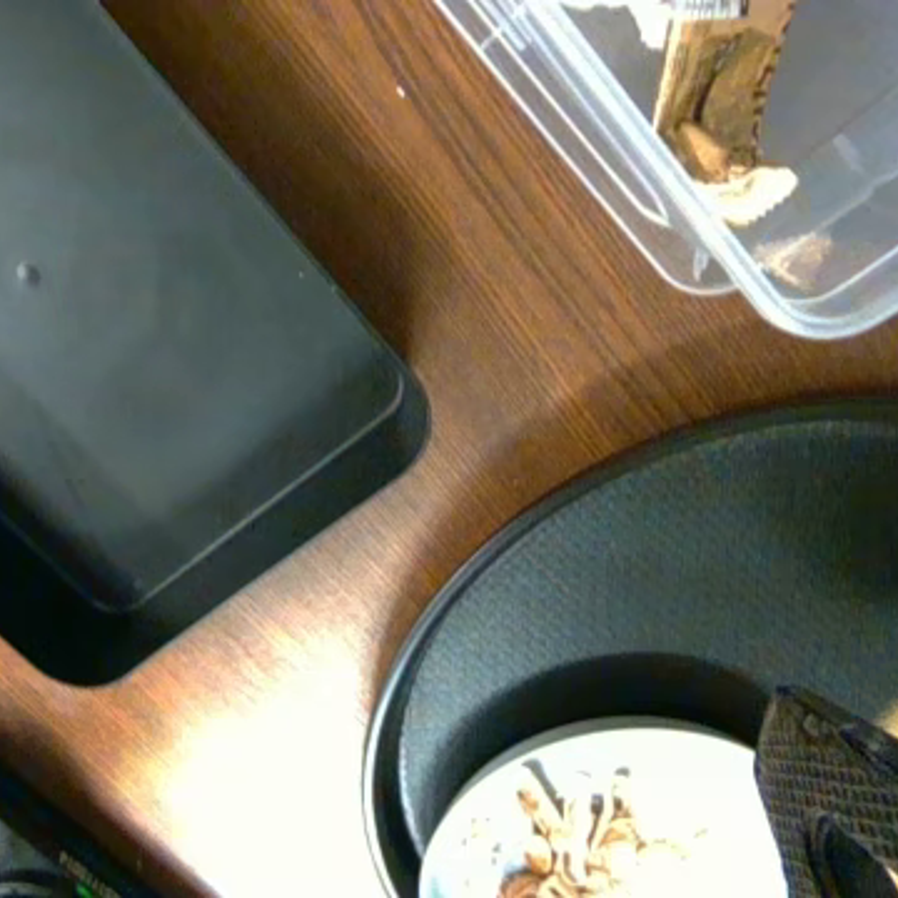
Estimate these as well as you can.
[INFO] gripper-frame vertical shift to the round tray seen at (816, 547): 10.4 centimeters down
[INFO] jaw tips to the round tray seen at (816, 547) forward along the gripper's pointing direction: 20.1 centimeters
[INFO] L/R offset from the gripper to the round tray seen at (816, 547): 17.8 centimeters right
